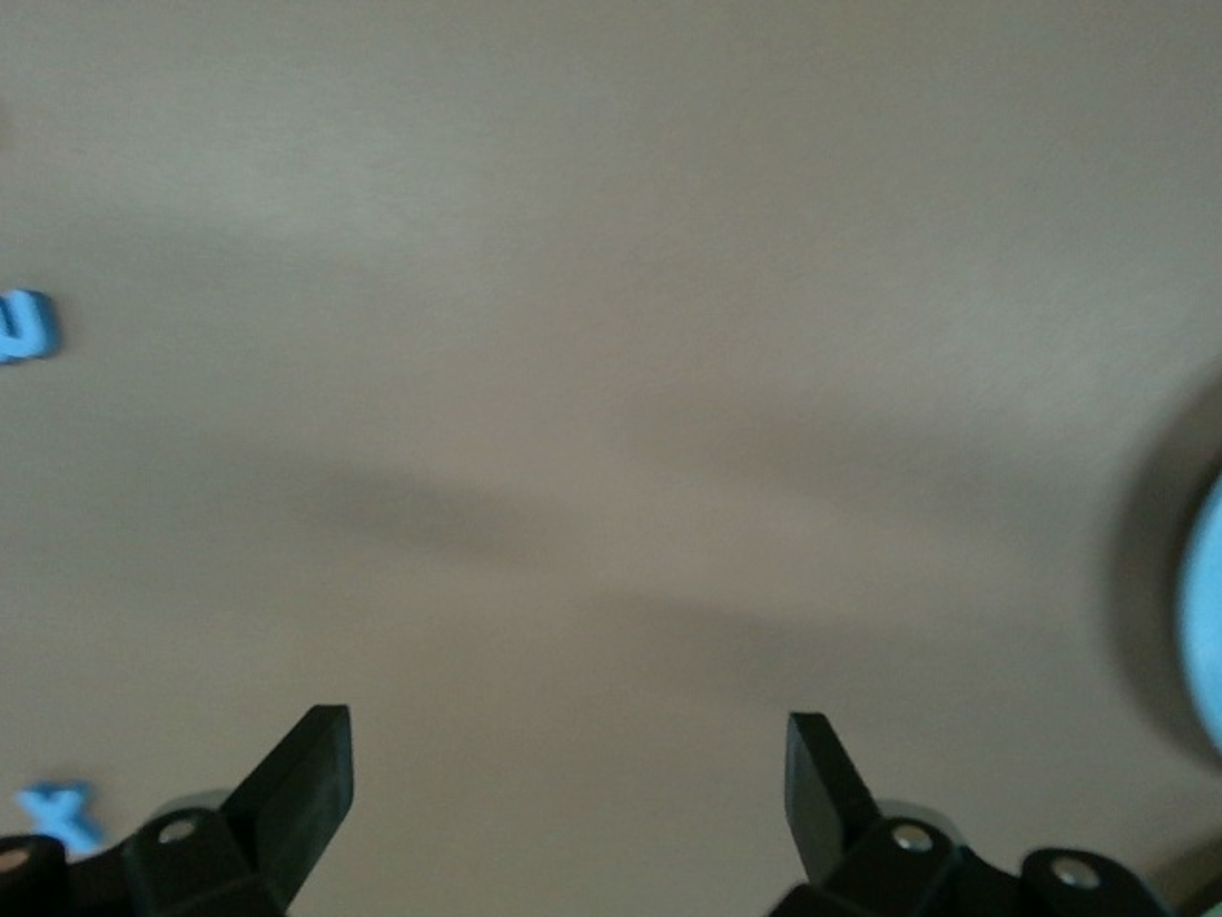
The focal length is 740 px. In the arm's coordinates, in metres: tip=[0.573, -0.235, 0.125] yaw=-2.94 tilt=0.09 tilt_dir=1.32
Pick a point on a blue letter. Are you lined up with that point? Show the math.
Blue letter: at (21, 323)
Going straight down, the gripper lands at: (603, 569)
Gap right in the picture ~ -0.217 m
Gap up in the picture ~ 0.100 m
Picture right, in the arm's axes = (cos(yaw), sin(yaw)) = (cos(-2.94), sin(-2.94)) = (-0.980, -0.200)
Picture up, in the arm's axes = (-sin(yaw), cos(yaw)) = (0.200, -0.980)
Move = gap right * picture right + gap up * picture up = -0.217 * (-0.980, -0.200) + 0.100 * (0.200, -0.980) = (0.233, -0.055) m
Goal = tip + move = (0.573, -0.235) + (0.233, -0.055) = (0.806, -0.290) m
Distance to move = sqrt(0.233**2 + (-0.055)**2) = 0.239 m
Lined up (within 0.02 m)? 0.239 >= 0.02, so no
